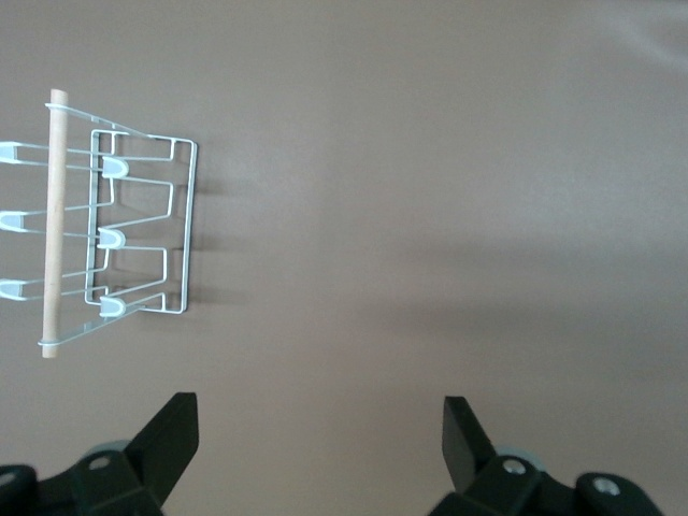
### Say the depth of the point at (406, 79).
Roughly 52.7cm

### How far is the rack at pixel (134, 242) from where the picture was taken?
Roughly 55.1cm

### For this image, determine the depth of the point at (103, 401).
Roughly 57.9cm

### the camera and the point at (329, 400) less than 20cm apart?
No

